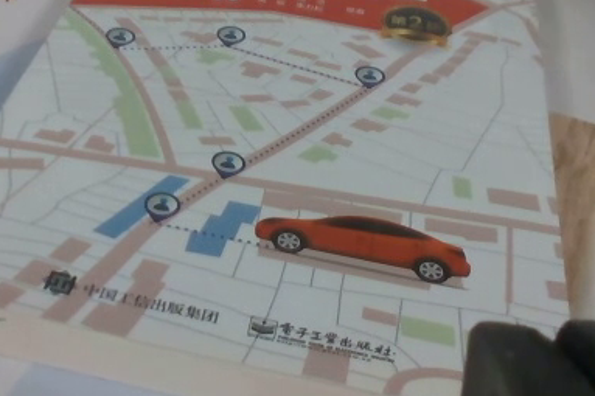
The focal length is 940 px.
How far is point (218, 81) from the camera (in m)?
0.351
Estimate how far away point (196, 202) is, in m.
0.297
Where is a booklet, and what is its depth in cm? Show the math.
Pixel: (258, 185)
Edge pixels: (9, 100), (558, 234)
Span in pixels = √((558 - 9)² + (234 - 100)²) = 565 px
Physical span ≈ 18.7 cm
Depth = focal length · physical span / span in pixels = 940 · 18.7 / 565 = 31.1 cm
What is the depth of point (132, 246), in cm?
28.0
